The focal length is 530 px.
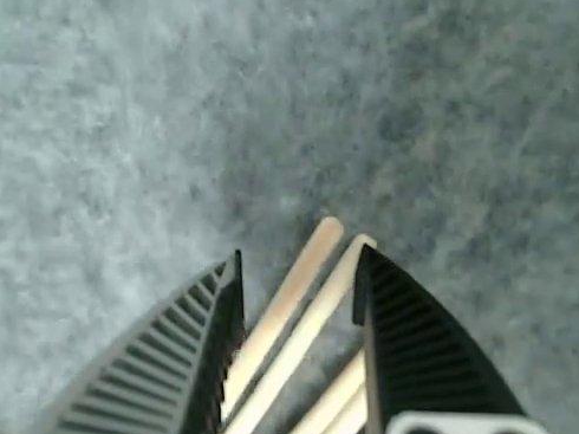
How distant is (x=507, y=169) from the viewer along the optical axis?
0.409 feet

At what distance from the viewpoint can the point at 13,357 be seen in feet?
0.488

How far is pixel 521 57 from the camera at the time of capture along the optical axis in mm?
119

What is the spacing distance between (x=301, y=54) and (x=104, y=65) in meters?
0.048

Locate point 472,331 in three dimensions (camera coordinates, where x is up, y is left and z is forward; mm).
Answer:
(-29, -46, 134)

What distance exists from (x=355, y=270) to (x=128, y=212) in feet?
0.194

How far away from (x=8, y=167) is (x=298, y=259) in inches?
3.02

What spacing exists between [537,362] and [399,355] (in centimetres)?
5.9

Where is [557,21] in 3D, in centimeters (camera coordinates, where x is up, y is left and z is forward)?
(4.3, -5.9, 11.6)

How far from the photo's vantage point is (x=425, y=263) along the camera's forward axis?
0.132 metres

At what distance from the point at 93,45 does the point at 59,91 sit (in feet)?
0.046

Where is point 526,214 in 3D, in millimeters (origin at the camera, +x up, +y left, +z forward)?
(1, -56, 126)

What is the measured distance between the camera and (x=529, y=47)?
0.387 feet

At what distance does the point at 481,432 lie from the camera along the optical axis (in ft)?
0.244

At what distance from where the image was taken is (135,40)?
0.127 meters

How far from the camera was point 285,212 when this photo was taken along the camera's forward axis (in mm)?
132

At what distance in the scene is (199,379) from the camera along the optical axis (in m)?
0.094

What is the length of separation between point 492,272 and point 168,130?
0.086 m
